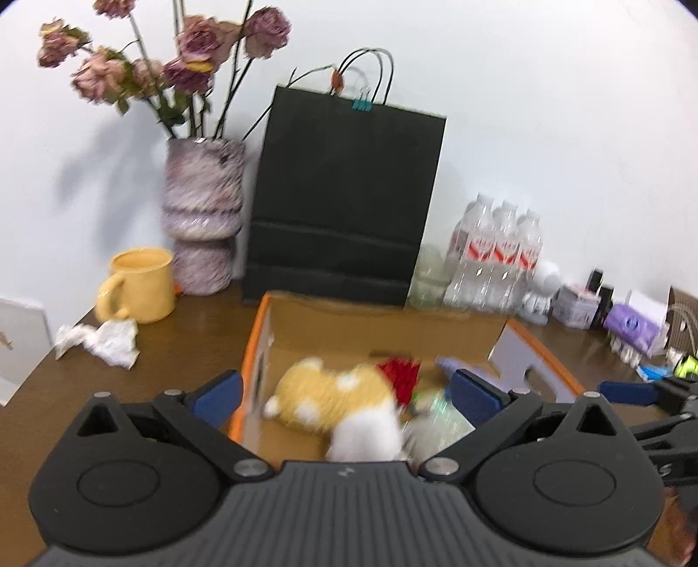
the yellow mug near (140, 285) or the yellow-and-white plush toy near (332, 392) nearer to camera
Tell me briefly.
Closer: the yellow-and-white plush toy
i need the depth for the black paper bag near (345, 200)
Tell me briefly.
45.1 cm, roughly.
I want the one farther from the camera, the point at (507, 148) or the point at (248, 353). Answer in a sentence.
I think the point at (507, 148).
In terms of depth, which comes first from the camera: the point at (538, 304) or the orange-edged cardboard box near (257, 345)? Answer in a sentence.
The orange-edged cardboard box near (257, 345) is nearer the lens.
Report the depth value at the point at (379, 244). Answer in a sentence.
The camera is 47.7 cm from the point at (379, 244).
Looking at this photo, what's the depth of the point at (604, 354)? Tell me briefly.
Approximately 52.8 cm.
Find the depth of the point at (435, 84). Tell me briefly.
Maybe 48.7 cm.
